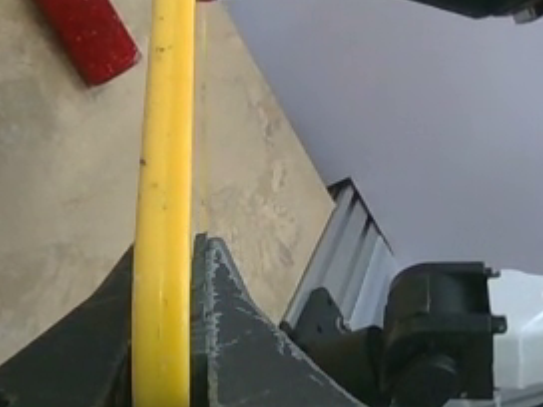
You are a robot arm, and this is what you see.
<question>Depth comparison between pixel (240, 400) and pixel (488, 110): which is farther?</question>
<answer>pixel (488, 110)</answer>
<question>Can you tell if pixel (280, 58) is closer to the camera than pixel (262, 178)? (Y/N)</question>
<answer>N</answer>
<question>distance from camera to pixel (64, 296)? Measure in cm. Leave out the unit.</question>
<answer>41.6</answer>
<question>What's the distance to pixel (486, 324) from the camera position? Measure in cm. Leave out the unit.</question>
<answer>49.7</answer>
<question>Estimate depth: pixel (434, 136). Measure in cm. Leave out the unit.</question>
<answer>79.1</answer>
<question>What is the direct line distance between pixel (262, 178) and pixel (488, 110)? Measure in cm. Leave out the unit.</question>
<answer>24.4</answer>
